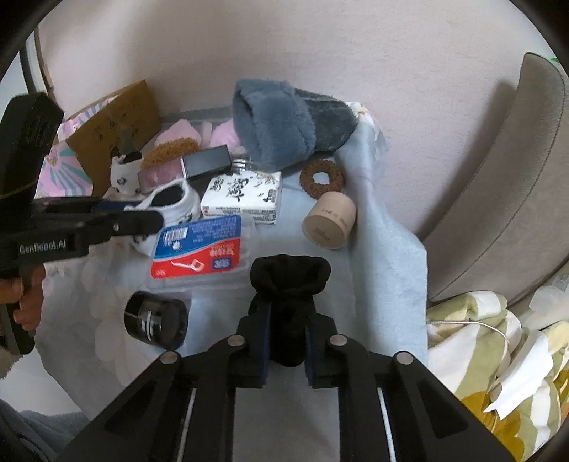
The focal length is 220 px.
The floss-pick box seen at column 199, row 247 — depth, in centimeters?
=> 12.6 cm or so.
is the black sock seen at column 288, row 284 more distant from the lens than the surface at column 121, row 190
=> no
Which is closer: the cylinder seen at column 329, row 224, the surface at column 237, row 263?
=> The surface at column 237, row 263.
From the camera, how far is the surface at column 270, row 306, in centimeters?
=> Maybe 10.2 cm.
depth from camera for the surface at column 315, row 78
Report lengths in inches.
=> Around 8.2 in.
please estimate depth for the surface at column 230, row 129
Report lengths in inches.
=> Maybe 8.0 in.
